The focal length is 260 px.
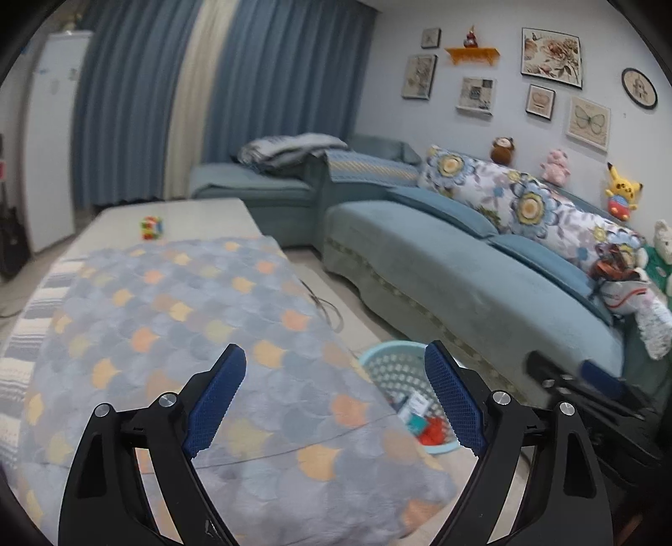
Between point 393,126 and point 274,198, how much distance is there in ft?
4.676

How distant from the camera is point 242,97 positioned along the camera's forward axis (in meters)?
1.759

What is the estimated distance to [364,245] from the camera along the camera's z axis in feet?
3.786

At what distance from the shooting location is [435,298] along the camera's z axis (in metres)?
0.856

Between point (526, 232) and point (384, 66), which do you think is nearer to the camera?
point (526, 232)

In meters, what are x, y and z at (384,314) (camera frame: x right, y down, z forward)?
(0.207, 0.156, 1.089)

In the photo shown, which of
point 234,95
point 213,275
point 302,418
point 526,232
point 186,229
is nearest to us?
point 302,418

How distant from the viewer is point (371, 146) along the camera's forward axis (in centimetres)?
205.9

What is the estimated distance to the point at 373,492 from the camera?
0.203 metres

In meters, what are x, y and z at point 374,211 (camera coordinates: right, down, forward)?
(0.183, -0.314, 1.189)

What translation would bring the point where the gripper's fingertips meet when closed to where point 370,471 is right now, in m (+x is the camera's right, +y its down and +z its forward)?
(0.039, 0.179, 0.097)

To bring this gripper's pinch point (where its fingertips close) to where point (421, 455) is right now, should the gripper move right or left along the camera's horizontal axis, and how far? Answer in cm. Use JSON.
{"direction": "right", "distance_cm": 10.6}

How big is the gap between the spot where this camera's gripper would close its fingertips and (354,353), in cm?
87.2

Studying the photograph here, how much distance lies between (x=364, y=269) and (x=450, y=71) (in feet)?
5.751

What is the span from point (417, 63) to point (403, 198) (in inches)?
58.08

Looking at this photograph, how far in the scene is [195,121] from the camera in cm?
167.4

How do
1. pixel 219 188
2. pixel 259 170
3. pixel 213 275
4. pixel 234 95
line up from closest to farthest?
pixel 213 275
pixel 219 188
pixel 259 170
pixel 234 95

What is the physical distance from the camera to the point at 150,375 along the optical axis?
0.270m

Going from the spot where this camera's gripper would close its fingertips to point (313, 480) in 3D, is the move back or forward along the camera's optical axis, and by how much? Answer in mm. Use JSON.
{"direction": "forward", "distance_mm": 78}

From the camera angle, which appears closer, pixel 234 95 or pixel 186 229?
pixel 186 229

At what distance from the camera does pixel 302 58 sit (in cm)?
177.2

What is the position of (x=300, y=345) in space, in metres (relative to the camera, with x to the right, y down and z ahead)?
(-0.055, 0.105, 0.391)

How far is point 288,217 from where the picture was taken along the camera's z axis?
1.459 metres

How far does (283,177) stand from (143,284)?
4.182 ft

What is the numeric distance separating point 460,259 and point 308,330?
0.649 m

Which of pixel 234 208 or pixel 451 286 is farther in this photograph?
pixel 234 208

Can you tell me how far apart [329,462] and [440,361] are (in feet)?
0.718
